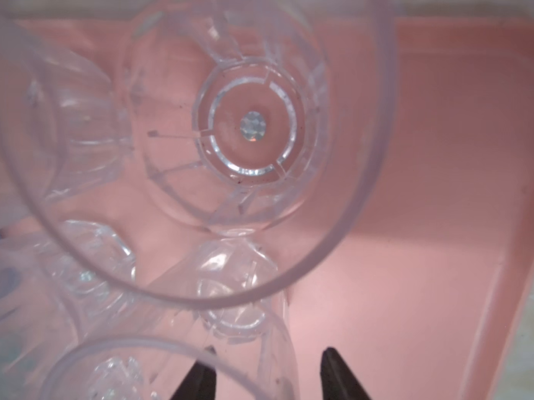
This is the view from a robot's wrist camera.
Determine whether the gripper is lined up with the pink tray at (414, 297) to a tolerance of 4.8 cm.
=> No
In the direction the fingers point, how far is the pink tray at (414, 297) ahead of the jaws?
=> 4.9 cm ahead.
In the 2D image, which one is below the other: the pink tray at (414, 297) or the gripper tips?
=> In the 2D image, the gripper tips are below the pink tray at (414, 297).
